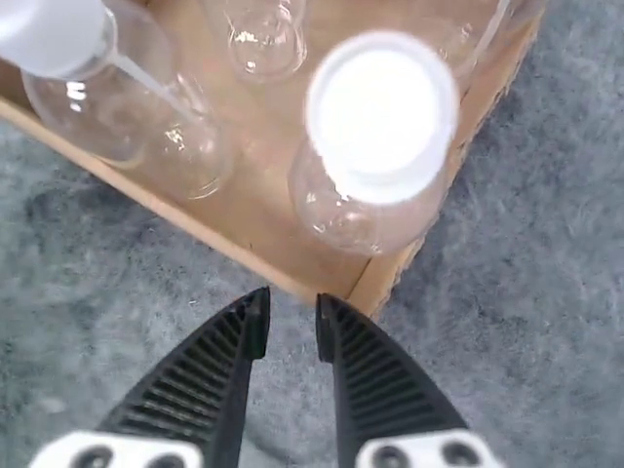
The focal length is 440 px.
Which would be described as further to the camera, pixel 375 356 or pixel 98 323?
pixel 98 323

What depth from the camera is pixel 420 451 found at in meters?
0.077

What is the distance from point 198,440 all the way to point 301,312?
119 mm

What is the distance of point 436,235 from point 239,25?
13.5 centimetres

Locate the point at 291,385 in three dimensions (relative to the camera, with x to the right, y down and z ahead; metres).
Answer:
(-0.013, 0.066, 0.194)

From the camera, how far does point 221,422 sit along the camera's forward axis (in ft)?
0.275

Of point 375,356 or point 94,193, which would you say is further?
point 94,193

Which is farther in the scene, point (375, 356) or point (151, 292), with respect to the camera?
point (151, 292)

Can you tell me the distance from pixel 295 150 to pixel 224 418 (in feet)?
0.475

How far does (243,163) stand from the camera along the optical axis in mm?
210

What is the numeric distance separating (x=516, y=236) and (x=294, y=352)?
0.375 feet

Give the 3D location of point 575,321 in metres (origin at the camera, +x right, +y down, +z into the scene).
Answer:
(0.115, 0.039, 0.199)

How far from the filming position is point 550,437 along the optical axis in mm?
193

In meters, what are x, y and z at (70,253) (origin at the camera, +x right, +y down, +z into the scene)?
(-0.113, 0.008, 0.200)

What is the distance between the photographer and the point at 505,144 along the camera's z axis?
0.688 ft

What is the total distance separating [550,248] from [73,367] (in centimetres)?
22.1

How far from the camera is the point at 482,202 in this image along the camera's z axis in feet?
0.674

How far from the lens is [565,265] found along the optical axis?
0.664 feet

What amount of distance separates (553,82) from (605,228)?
7.4 cm

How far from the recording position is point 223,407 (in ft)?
0.287

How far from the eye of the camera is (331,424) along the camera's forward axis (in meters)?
0.192
